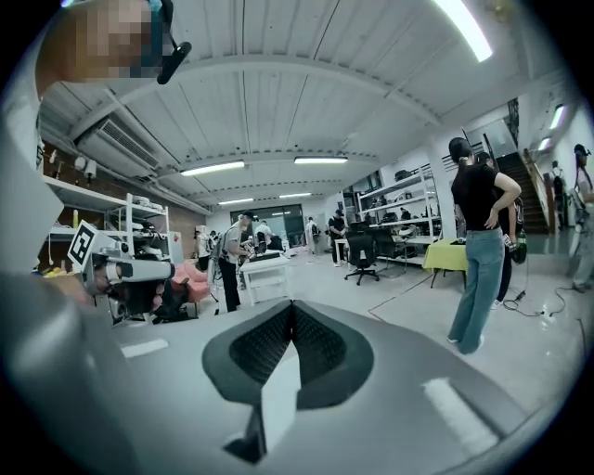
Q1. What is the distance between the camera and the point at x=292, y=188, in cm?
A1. 533.1 centimeters

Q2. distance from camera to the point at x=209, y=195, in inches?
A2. 175.0 inches

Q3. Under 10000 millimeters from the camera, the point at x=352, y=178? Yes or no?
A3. yes

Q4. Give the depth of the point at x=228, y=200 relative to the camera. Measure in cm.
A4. 503.6 centimeters

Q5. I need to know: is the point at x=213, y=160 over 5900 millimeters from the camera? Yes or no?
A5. no

